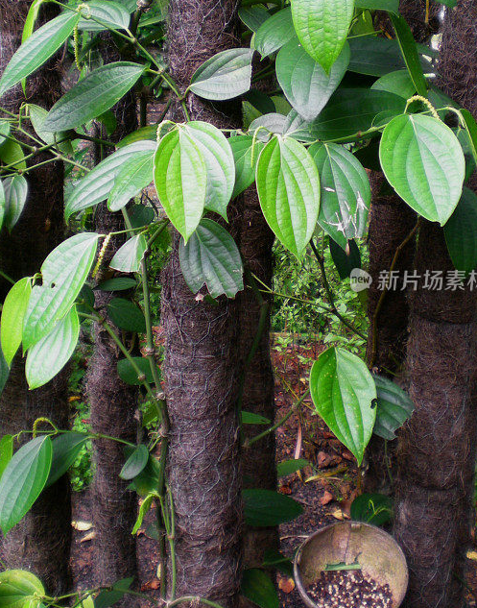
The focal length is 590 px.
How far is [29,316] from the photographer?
535 millimetres

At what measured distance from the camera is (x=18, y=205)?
819mm

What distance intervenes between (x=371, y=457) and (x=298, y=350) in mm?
1510

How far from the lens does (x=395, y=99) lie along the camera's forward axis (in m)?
0.61

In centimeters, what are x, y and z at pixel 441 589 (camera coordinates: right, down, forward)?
(31, 44, 95)

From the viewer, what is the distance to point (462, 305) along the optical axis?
860mm

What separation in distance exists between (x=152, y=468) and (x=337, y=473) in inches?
55.7

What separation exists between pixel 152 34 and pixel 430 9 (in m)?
0.63

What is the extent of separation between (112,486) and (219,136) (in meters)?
0.91

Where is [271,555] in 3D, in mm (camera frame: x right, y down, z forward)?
(56, 436, 1051)

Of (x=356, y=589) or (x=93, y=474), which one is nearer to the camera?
(x=356, y=589)

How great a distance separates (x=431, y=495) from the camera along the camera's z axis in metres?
0.92

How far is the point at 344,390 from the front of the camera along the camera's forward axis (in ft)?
2.12

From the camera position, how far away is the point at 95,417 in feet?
3.93

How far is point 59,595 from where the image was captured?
1101 millimetres

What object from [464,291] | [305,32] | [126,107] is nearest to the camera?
[305,32]

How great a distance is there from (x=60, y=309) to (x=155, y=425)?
546mm

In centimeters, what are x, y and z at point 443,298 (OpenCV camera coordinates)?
(29, -1, 86)

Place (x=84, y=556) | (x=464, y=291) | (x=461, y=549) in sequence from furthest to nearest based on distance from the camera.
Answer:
(x=84, y=556)
(x=461, y=549)
(x=464, y=291)

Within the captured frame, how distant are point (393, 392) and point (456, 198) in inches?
15.0

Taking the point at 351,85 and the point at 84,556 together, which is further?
the point at 84,556

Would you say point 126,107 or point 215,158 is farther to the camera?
point 126,107

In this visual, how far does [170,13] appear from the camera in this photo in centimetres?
64
